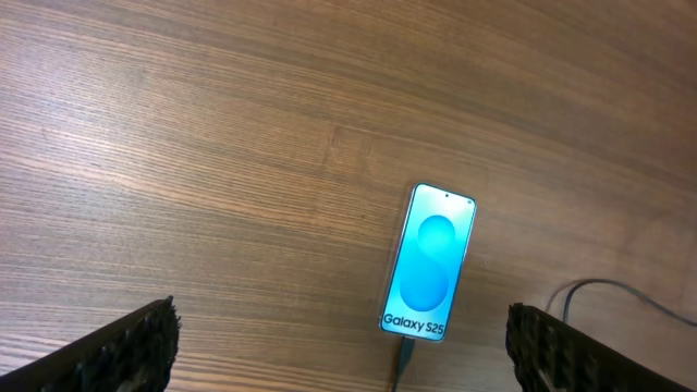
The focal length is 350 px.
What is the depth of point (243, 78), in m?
0.310
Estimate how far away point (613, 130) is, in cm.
41.7
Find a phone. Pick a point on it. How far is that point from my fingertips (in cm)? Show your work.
Where the fingertips would meet: pixel (345, 321), depth: about 9.5 cm
Phone: pixel (439, 221), depth: about 34.7 cm
Ahead = object depth - fingertip depth = 34.7 - 9.5 = 25.2 cm
Right of the fingertips: about 9.0 cm
Down from the fingertips: about -1.0 cm
Distance = sqrt(ahead^2 + right^2 + down^2) = sqrt(25.2^2 + 9.0^2 + (-1.0)^2) = 26.8 cm
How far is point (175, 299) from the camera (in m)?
0.293
